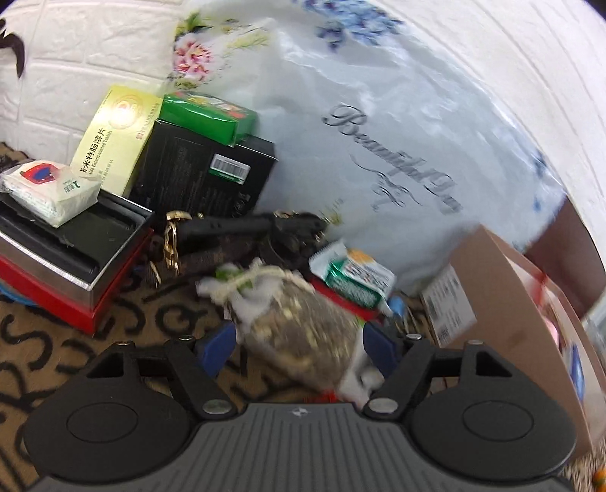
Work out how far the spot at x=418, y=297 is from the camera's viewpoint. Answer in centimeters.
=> 33.3
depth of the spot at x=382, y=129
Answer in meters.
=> 0.218
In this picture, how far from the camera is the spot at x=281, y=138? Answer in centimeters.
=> 23.1
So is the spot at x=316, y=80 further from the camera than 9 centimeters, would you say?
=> Yes
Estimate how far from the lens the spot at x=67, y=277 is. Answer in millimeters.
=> 109
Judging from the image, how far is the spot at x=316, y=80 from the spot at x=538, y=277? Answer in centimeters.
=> 41.1
